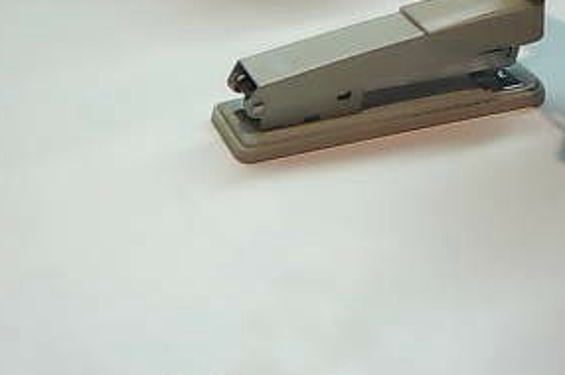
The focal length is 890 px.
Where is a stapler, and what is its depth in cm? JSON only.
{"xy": [437, 62], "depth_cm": 39.1}
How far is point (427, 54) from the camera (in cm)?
38.6
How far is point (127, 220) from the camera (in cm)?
33.1
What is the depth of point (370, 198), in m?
0.355
